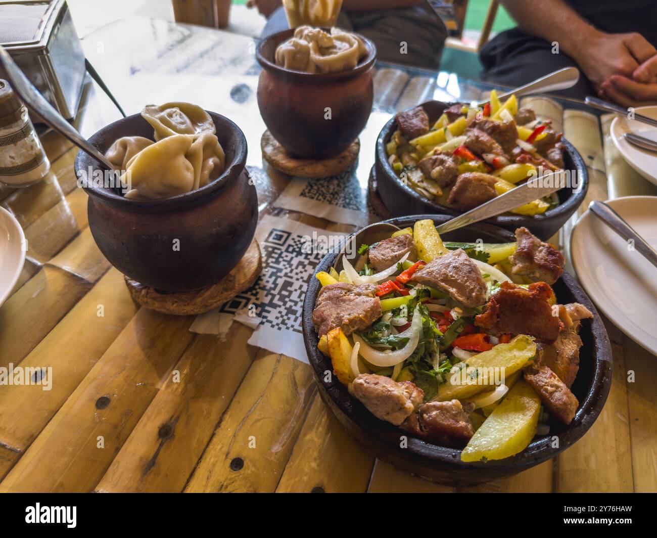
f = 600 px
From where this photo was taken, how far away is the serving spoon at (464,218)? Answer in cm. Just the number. 49.1
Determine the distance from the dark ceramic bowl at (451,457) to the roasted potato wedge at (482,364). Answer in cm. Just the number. 7.0
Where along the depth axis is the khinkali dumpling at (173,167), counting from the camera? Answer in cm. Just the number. 42.1
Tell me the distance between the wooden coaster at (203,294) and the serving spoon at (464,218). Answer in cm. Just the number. 22.3
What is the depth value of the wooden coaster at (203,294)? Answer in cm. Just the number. 50.1
